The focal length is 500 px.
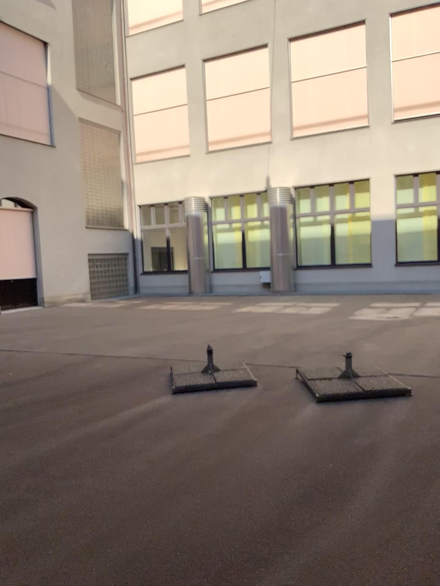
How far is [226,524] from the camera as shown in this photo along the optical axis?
2590mm

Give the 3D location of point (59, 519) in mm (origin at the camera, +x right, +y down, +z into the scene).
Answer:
(-887, 1257, 2727)

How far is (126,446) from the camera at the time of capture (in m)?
3.71

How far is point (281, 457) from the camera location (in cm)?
336

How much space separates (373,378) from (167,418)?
2080mm

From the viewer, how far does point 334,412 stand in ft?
13.7

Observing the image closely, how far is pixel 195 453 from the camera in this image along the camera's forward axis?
3512 millimetres

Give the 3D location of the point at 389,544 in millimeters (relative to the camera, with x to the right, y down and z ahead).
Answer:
(798, 1200, 2346)

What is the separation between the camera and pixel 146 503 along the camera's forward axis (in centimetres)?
285

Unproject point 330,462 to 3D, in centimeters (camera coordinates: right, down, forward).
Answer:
(71, 112, 325)

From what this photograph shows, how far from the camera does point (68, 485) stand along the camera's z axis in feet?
10.3

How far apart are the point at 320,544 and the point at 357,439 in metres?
1.33

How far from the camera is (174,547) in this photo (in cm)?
242

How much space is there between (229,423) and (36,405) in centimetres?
204

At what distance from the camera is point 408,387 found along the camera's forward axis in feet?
15.2
